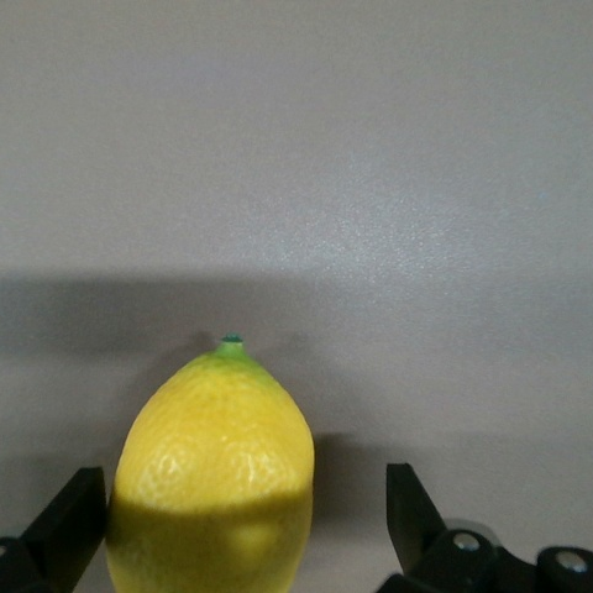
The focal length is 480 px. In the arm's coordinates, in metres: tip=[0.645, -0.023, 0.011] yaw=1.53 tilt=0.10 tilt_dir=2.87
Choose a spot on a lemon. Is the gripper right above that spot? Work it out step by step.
Lemon: pixel (211, 475)
Spot straight below the gripper: (247, 472)
Gap right in the image ≈ -0.008 m
Gap up in the image ≈ 0.015 m
Image right, in the arm's axes = (cos(yaw), sin(yaw)) = (cos(1.53), sin(1.53)) = (0.041, 0.999)
Image up, in the arm's axes = (-sin(yaw), cos(yaw)) = (-0.999, 0.041)
Move = gap right × image right + gap up × image up = -0.008 × (0.041, 0.999) + 0.015 × (-0.999, 0.041) = (-0.015, -0.007) m
New position = tip + move = (0.645, -0.023) + (-0.015, -0.007) = (0.630, -0.030) m
Distance to move = √((-0.015)² + (-0.007)²) = 0.017 m
Lined up (within 0.02 m)? 0.017 < 0.02, so yes
